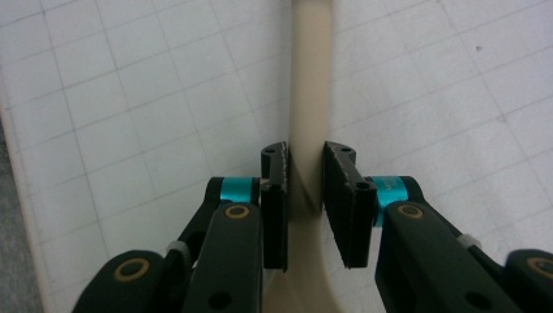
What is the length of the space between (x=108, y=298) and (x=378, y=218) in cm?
6.2

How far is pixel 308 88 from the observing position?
10.1cm

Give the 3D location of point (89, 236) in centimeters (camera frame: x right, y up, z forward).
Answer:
(-7.3, -3.2, 11.0)

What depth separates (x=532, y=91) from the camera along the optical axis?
0.381ft

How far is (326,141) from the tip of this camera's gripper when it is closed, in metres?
0.022

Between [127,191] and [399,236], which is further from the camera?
[127,191]

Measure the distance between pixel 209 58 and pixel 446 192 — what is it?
111 millimetres

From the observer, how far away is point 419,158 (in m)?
0.112

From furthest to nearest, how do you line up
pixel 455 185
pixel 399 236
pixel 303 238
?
pixel 455 185
pixel 303 238
pixel 399 236

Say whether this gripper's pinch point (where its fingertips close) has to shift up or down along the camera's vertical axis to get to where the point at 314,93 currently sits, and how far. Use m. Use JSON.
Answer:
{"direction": "up", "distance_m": 0.029}

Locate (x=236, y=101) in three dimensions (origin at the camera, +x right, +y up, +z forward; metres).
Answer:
(-0.016, 0.023, 0.118)

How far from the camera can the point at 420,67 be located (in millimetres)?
119

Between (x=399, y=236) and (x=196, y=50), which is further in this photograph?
(x=196, y=50)

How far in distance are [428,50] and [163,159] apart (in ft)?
0.393

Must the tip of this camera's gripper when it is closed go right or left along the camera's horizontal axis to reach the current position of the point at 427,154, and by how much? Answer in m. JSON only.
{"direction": "right", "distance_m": 0.051}

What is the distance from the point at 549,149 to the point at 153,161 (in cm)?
15.8

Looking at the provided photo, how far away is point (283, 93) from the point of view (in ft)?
0.386

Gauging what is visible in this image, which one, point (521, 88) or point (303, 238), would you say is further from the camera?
point (521, 88)

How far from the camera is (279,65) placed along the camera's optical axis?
120 millimetres

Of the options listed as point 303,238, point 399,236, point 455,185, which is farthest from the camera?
point 455,185

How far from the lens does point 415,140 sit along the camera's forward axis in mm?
113

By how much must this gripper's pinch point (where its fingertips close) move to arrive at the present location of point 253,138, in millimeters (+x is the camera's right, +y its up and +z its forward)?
(-18, 13, 2)

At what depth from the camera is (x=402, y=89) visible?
0.117m

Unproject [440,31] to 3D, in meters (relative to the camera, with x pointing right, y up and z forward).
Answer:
(0.071, 0.053, 0.121)

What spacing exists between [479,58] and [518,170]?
0.160 feet

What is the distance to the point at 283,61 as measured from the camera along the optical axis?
12.0cm

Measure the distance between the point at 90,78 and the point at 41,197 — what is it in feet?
0.172
